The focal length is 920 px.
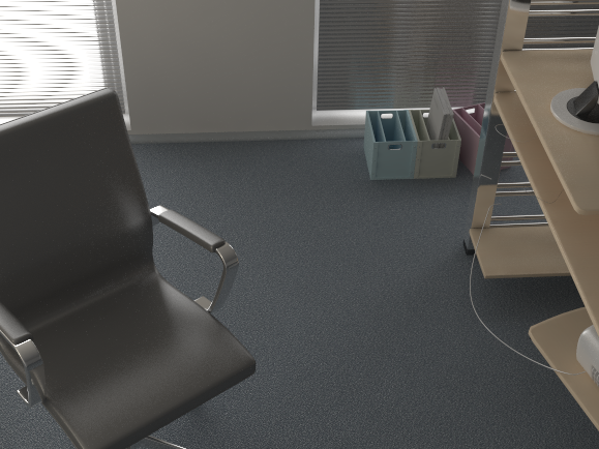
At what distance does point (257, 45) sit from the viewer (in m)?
3.84

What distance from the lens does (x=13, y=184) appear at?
2315 millimetres

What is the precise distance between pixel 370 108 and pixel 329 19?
19.3 inches

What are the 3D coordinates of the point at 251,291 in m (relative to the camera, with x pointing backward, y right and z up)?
(-3.36, -0.17, -0.24)

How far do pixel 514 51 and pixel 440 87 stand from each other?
116cm

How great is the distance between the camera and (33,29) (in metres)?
3.82

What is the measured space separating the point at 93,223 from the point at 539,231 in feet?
5.72

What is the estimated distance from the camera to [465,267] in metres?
3.47

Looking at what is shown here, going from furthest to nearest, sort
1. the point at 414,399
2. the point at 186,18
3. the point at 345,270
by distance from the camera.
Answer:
the point at 186,18 → the point at 345,270 → the point at 414,399

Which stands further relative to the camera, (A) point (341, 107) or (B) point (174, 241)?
(A) point (341, 107)

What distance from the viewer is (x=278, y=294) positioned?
132 inches

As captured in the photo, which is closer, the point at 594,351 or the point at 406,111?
the point at 594,351

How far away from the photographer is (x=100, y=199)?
8.07ft

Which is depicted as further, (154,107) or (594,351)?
(154,107)

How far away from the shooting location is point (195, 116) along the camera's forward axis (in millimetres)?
4044

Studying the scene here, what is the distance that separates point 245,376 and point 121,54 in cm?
205

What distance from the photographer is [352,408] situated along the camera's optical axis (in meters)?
2.94

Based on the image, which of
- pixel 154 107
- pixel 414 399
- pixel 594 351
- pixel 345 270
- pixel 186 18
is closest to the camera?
pixel 594 351

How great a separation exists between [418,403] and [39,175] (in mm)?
1398

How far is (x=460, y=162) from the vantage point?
400 centimetres

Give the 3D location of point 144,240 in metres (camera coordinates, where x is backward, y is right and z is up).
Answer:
(-2.60, -0.44, -0.04)

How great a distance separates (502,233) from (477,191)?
8.2 inches

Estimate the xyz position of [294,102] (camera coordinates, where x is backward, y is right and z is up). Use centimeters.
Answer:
(-403, -2, 54)
